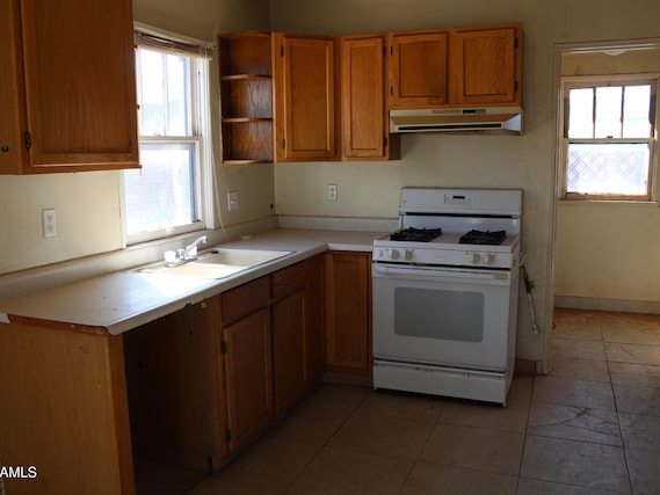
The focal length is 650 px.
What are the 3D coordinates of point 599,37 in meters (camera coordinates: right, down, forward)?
(1.54, -1.20, 3.75)

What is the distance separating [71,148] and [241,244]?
161cm

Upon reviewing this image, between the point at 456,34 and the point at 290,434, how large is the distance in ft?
7.77

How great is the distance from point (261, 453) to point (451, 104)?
2.16 meters

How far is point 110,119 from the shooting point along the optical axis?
7.93 ft

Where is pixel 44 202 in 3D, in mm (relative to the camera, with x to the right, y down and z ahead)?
(-1147, -182, 2576)

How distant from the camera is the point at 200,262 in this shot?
332cm

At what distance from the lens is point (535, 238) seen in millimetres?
4014

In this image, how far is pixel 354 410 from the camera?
11.7ft

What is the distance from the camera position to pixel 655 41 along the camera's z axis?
366 centimetres

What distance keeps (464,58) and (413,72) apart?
294mm

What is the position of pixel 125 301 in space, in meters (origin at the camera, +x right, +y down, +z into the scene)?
(-0.75, 0.20, 2.37)

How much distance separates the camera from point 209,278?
281 cm

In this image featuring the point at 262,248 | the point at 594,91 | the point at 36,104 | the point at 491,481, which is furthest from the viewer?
the point at 594,91

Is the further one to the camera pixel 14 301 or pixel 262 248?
pixel 262 248

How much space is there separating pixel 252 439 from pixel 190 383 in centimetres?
50

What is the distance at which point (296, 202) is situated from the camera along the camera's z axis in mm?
4500

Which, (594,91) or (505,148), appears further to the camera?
(594,91)

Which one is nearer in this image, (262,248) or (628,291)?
(262,248)

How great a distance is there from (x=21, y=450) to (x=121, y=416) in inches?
19.0

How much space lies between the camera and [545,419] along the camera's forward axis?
3447mm

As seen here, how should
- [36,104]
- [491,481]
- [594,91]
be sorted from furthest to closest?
[594,91], [491,481], [36,104]

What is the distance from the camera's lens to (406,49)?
12.3 feet
